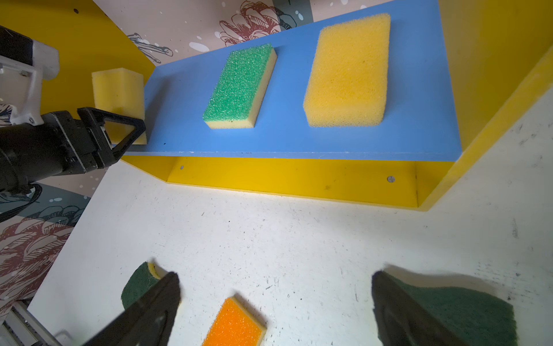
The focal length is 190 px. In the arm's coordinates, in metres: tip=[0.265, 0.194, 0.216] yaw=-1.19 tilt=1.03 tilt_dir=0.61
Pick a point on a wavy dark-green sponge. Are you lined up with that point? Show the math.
Wavy dark-green sponge: pixel (467, 311)
Where the gripper would land if lowered straight down: (328, 285)
Error right in the picture ≈ 0.134 m
Error up in the picture ≈ -0.023 m
Picture right, in the arm's axes = (cos(yaw), sin(yaw)) = (cos(-1.19), sin(-1.19)) = (0.372, -0.928)
Picture up, in the arm's axes = (-sin(yaw), cos(yaw)) = (0.928, 0.372)
Move = error right × picture right + error up × picture up = 0.134 × (0.372, -0.928) + (-0.023) × (0.928, 0.372) = (0.029, -0.133) m
New position = tip + move = (0.265, 0.194) + (0.029, -0.133) = (0.294, 0.061) m
Length of the move = √(0.029² + (-0.133)²) = 0.136 m
Lined up (within 0.02 m)? 0.136 ≥ 0.02, so no
